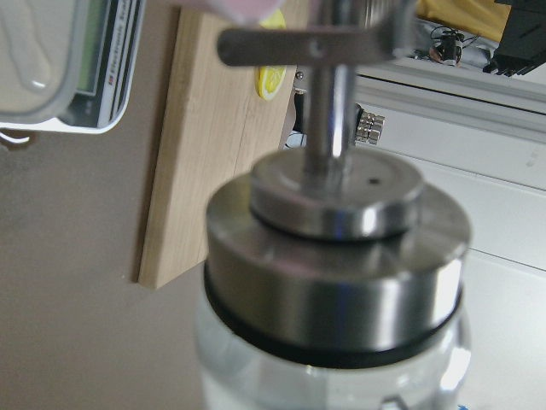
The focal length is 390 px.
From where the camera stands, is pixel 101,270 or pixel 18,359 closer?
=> Between pixel 101,270 and pixel 18,359, the lens is nearest to pixel 18,359.
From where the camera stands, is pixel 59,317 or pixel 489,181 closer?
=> Between pixel 59,317 and pixel 489,181, the lens is nearest to pixel 59,317.
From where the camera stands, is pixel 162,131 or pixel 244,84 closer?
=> Between pixel 162,131 and pixel 244,84, the lens is nearest to pixel 162,131.
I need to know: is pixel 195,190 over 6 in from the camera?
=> yes
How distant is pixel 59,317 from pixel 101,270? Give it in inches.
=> Pixel 59,317 lies at a distance from pixel 101,270 of about 1.5 in.
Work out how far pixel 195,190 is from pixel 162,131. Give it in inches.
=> The distance separating pixel 195,190 and pixel 162,131 is roughly 2.4 in.
